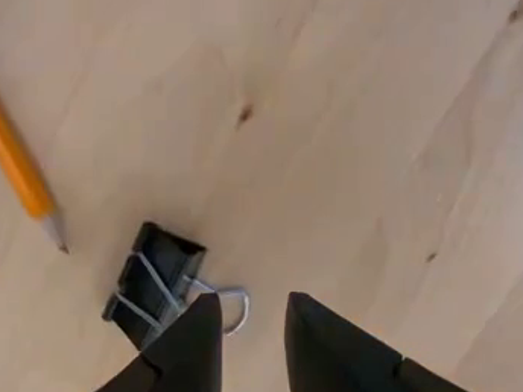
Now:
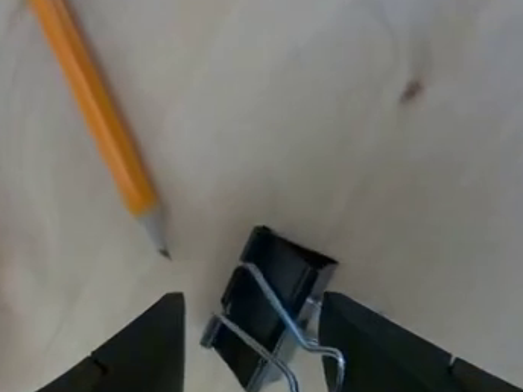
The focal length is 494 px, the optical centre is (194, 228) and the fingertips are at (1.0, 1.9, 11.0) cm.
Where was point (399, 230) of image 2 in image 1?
[247, 220]
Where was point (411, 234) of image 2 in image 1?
[256, 223]
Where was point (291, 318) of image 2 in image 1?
[170, 292]
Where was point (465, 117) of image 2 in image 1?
[285, 132]
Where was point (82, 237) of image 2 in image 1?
out of view
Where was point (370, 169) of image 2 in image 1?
[221, 174]
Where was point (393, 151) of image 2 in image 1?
[236, 159]
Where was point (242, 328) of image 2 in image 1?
[135, 304]
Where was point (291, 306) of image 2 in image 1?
[171, 283]
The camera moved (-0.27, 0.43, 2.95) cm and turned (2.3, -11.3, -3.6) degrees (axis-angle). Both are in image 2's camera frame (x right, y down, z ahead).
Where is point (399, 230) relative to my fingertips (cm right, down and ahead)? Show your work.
In image 1: (247, 220)
Lens distortion: small
With the camera's turn undone = (247, 220) rotated by (-2.3, 11.3, 3.6) degrees = (349, 247)
Parallax in x = 349 - 399 = -50 px
Pixels from centre = 349 - 194 = 155 px
Depth = (focal length * move right - pixels from centre * move ahead) / parallax = (494 * (-0.27) - 155 * 2.95) / (-50) = (-133.38 - 457.25) / (-50) = -590.63 / (-50) = 11.8 cm
Right of the camera = (x - centre x) * depth / focal length = (399 - 194) * 11.8 / 494 = 4.9 cm
Down from the camera = (y - centre y) * depth / focal length = (230 - 228) * 11.8 / 494 = 0.0 cm
From the fingertips = (right, down, depth) - fingertips = (4.9, 0.0, 11.8) - (1.0, 1.9, 11.0) = (3.9, -1.9, 0.8) cm
Between the fingers? maybe
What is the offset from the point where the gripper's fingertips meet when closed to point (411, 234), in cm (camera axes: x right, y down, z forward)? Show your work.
In image 1: (256, 223)
Lens distortion: small
With the camera's turn undone = (256, 223) rotated by (-2.3, 11.3, 3.6) degrees = (358, 250)
Parallax in x = 358 - 411 = -53 px
Pixels from centre = 358 - 194 = 164 px
Depth = (focal length * move right - pixels from centre * move ahead) / parallax = (494 * (-0.27) - 164 * 2.95) / (-53) = (-133.38 - 483.8) / (-53) = -617.18 / (-53) = 11.6 cm
Right of the camera = (x - centre x) * depth / focal length = (411 - 194) * 11.6 / 494 = 5.1 cm
Down from the camera = (y - centre y) * depth / focal length = (234 - 228) * 11.6 / 494 = 0.1 cm
From the fingertips = (right, down, depth) - fingertips = (5.1, 0.1, 11.6) - (1.0, 1.9, 11.0) = (4.1, -1.8, 0.6) cm
Between the fingers? maybe
